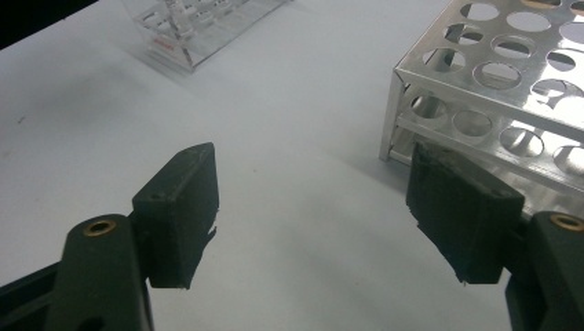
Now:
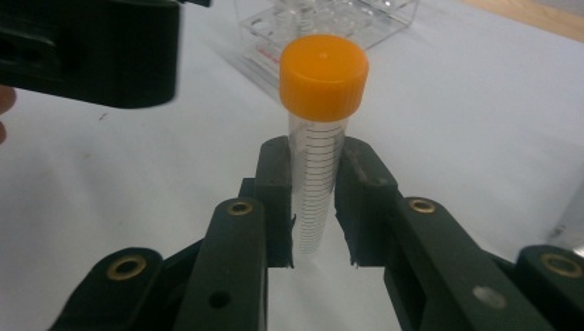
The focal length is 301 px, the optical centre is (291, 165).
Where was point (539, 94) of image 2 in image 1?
[396, 36]
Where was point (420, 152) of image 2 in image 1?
[291, 99]
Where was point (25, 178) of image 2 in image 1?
out of view
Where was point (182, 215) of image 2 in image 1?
[90, 184]
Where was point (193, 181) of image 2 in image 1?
[100, 157]
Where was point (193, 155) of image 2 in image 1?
[101, 136]
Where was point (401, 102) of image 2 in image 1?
[280, 63]
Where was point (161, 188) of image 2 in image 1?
[73, 167]
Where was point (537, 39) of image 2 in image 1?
out of view
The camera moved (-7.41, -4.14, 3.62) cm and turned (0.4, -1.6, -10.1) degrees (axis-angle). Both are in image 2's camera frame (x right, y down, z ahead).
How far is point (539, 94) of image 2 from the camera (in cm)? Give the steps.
Same point in image 1: (396, 36)
Lens distortion: small
Without the rotation = (396, 36) rotated by (-0.4, 1.6, 10.1) degrees = (426, 58)
Disparity in x = 426 − 539 = -113 px
Pixels from centre = 426 − 291 = 135 px
Depth = (focal length × move right − pixels from centre × move ahead) / disparity = (301 × (-7.41) − 135 × 3.62) / (-113) = (-2230.41 − 488.7) / (-113) = -2719.11 / (-113) = 24.1 cm
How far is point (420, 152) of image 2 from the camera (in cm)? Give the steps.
Same point in image 1: (291, 99)
Lens distortion: small
Without the rotation = (291, 99) rotated by (-0.4, 1.6, 10.1) degrees = (311, 103)
Disparity in x = 311 − 420 = -109 px
Pixels from centre = 311 − 291 = 20 px
Depth = (focal length × move right − pixels from centre × move ahead) / disparity = (301 × (-7.41) − 20 × 3.62) / (-109) = (-2230.41 − 72.4) / (-109) = -2302.81 / (-109) = 21.1 cm
